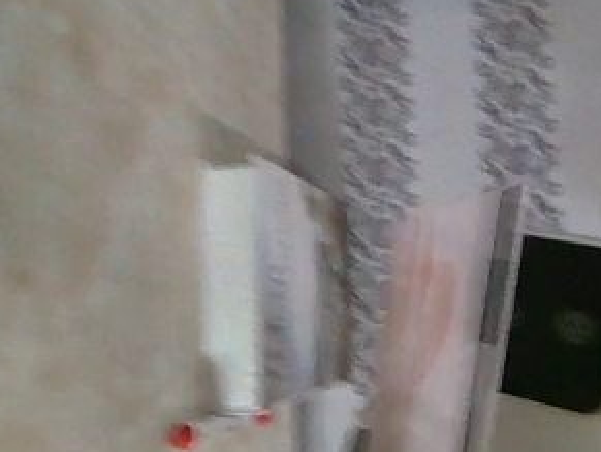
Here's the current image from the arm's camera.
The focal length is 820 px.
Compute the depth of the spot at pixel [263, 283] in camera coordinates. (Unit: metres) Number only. 0.546
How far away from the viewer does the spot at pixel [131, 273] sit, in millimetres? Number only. 457
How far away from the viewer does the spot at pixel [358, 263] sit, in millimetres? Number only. 796
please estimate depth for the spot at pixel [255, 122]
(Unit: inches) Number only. 26.5
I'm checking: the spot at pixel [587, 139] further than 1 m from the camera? no
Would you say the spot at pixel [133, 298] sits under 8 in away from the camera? no
